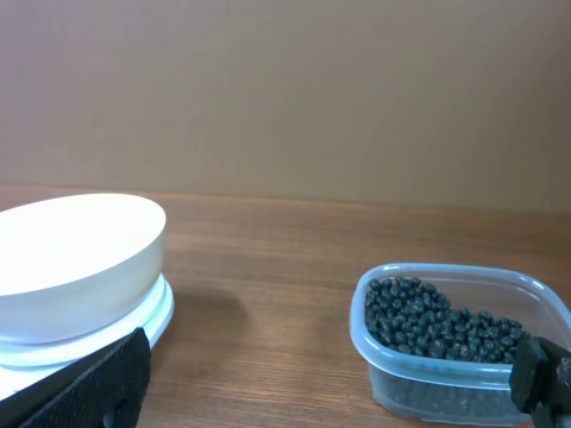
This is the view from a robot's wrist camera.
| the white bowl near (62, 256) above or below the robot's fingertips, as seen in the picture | above |
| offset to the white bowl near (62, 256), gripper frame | left: 27.1 cm, down: 12.2 cm, forward: 24.9 cm |
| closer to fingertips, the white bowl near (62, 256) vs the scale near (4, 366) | the scale |
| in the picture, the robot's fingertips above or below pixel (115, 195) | below |
